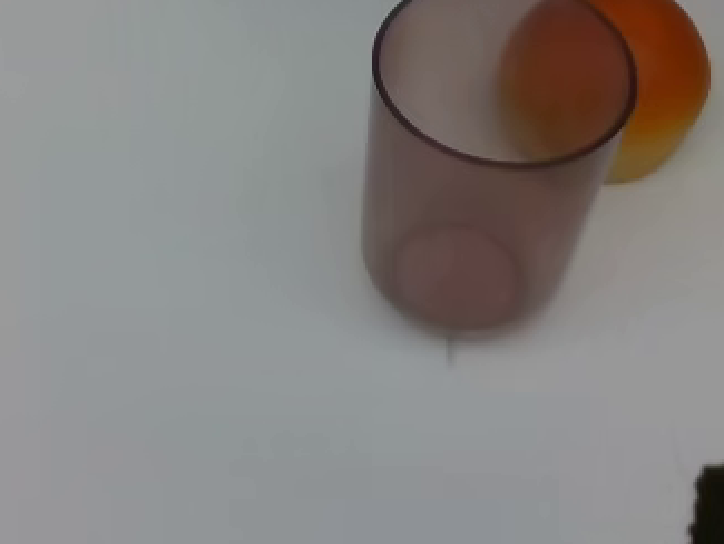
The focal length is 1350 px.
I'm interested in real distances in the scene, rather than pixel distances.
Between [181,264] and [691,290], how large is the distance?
164 mm

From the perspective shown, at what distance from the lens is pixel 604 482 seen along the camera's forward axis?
0.41 metres

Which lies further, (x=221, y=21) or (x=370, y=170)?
(x=221, y=21)

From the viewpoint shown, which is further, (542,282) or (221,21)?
(221,21)

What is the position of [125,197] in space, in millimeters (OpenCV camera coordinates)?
(-80, -25, 454)

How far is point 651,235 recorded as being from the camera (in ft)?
1.51

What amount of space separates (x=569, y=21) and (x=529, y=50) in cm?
1.8

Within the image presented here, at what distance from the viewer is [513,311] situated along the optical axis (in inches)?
16.35

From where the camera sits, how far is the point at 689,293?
45.0 centimetres

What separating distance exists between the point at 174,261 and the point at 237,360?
41 millimetres

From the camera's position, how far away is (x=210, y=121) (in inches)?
18.64

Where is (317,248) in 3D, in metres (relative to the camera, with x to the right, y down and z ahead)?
(-0.015, -0.008, 0.449)

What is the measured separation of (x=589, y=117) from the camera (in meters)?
0.38

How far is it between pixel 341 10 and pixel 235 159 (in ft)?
0.26

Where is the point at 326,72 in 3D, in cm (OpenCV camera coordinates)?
(-1.3, -7.2, 48.9)

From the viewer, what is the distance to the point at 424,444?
1.363 ft

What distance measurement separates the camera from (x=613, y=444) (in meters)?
0.42

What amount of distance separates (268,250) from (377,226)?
0.05 metres

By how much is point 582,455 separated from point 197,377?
0.386 ft

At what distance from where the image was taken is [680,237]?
1.513 feet
